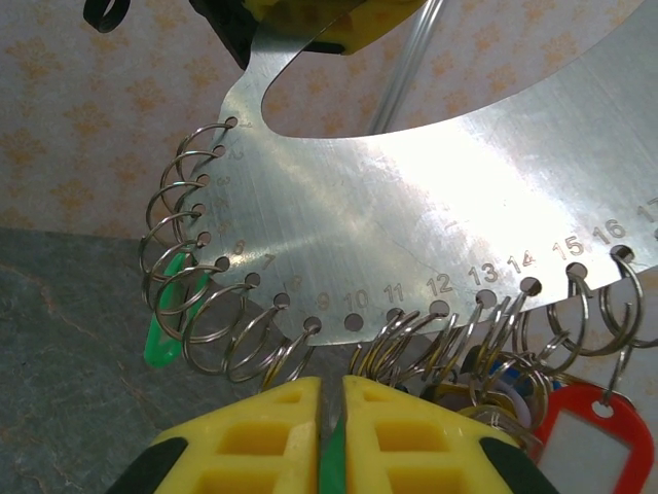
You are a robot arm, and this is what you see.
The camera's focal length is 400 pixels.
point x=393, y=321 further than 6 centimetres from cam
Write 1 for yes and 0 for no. 1
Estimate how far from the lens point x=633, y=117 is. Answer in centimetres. 8.9
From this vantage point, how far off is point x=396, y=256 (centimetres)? 9.4
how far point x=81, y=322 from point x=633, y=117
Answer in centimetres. 51.0
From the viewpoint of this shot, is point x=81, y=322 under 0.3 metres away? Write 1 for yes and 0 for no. 0
